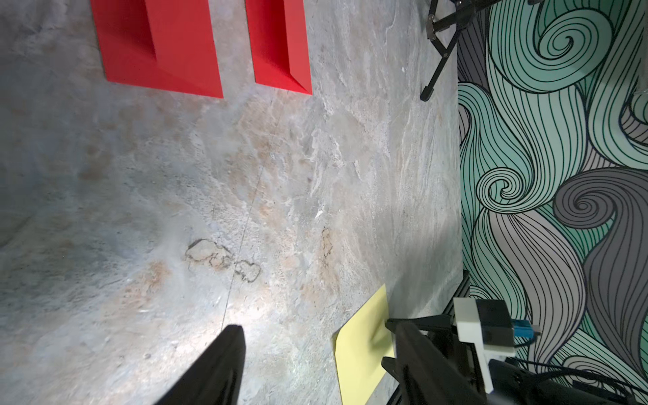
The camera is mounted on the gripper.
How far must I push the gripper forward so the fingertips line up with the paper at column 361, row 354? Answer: 114 millimetres.
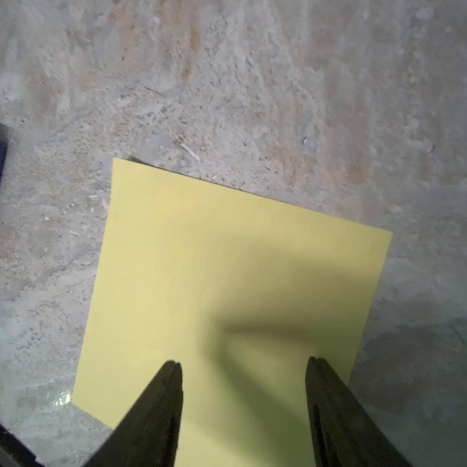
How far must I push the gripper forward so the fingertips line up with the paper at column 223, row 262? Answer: 30 millimetres.
